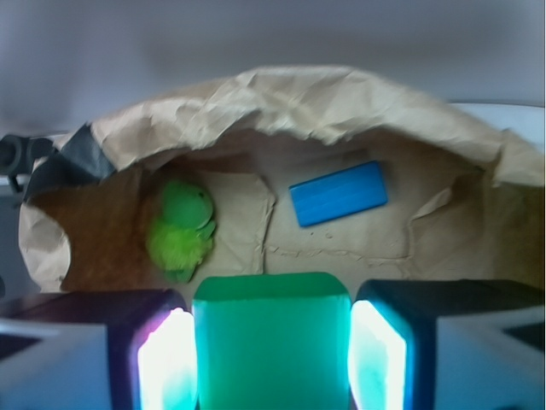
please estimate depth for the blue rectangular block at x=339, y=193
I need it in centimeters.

about 19.3 centimeters

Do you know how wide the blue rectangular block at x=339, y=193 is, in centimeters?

about 3.0 centimeters

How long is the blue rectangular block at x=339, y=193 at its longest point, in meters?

about 0.062 meters

